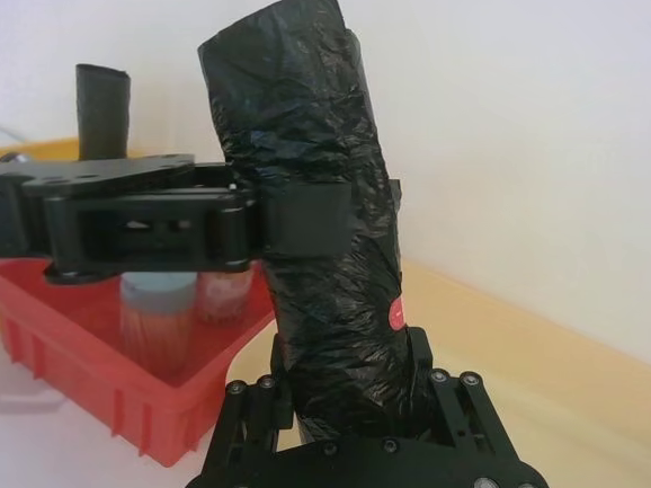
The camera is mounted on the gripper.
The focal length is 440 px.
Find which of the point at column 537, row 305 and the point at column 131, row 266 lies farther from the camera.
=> The point at column 537, row 305
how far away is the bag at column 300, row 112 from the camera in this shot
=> ~12.1 centimetres
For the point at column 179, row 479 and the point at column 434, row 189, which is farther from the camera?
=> The point at column 434, row 189
